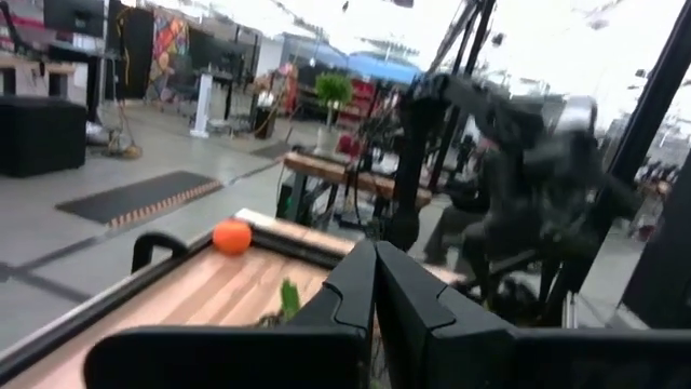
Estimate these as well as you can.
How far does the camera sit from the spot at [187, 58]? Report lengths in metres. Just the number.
5.43
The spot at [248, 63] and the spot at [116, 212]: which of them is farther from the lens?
spot at [248, 63]
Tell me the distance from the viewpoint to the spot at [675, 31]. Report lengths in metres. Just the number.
0.56
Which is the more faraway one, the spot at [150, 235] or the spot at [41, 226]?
spot at [41, 226]
